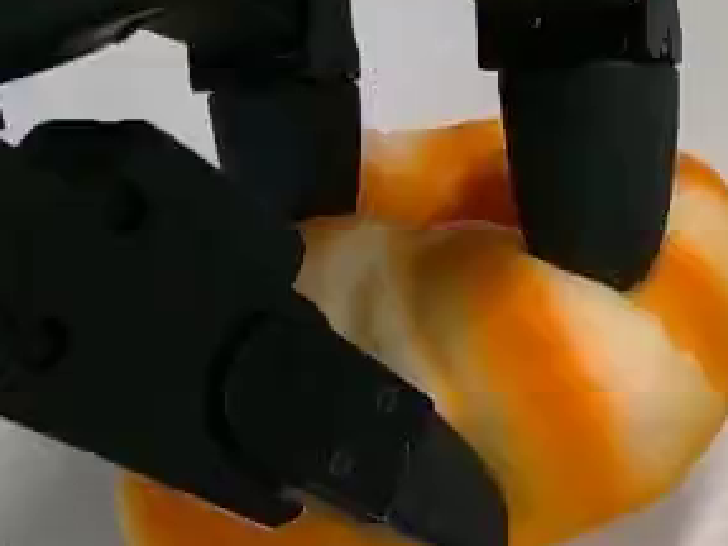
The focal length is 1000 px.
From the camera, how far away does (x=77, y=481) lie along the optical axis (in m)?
0.21

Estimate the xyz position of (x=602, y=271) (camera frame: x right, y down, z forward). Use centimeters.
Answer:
(3.3, 0.0, 13.7)

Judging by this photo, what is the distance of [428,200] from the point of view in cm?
17.2

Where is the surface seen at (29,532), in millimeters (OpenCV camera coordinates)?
(-59, 46, 199)

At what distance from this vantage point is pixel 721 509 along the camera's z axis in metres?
0.19

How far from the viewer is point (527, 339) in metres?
0.13

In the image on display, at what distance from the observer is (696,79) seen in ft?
0.90

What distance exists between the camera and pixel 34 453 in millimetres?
210

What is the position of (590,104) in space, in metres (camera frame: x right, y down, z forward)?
(0.030, -0.023, 0.130)

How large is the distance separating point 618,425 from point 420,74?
0.17 metres

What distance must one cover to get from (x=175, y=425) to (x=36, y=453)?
0.12 meters

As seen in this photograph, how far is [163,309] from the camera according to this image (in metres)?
0.09

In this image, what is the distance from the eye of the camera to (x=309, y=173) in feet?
0.54

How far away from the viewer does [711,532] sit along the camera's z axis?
18.9 centimetres

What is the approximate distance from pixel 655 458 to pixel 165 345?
78 millimetres
